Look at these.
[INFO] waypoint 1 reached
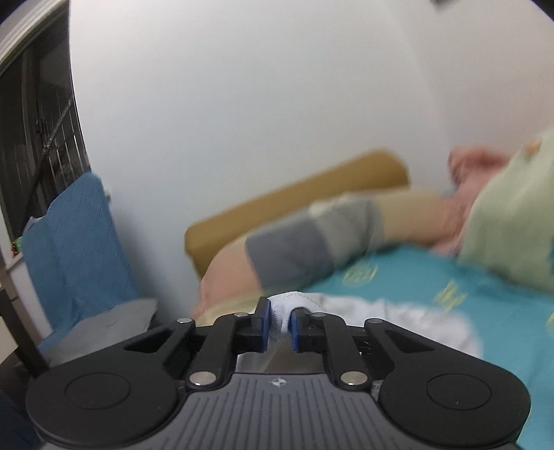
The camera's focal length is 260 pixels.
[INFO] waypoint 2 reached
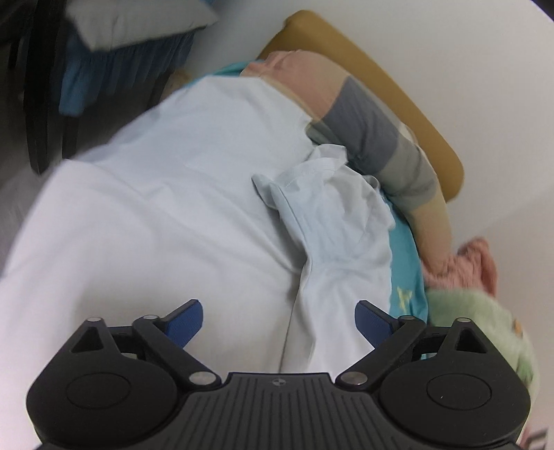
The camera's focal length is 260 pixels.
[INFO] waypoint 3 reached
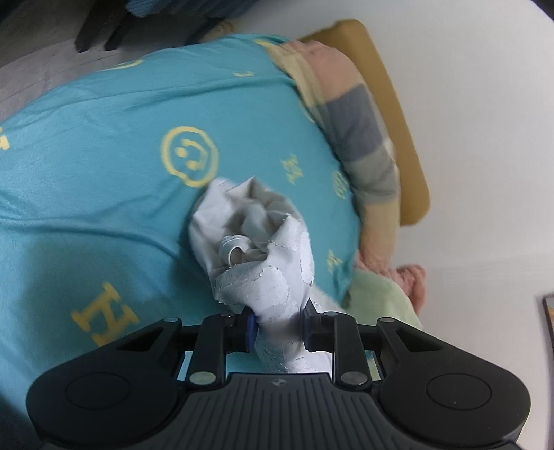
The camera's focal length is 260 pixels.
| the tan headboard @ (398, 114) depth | 30.0 inches |
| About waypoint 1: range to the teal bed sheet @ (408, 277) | 16.3 inches |
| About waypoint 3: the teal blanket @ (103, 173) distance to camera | 6.9 inches |
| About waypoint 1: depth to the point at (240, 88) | 33.0 inches |
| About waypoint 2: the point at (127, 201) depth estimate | 7.1 inches |
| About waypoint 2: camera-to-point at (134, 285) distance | 6.4 inches |
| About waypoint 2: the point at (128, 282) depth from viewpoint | 6.3 inches |
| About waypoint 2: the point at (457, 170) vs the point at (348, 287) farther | the point at (457, 170) |
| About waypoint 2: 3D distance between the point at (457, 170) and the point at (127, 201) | 39.3 inches |
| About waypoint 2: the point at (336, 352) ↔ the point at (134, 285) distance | 7.1 inches |
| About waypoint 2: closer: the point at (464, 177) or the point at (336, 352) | the point at (336, 352) |
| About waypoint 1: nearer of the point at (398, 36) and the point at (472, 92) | the point at (472, 92) |
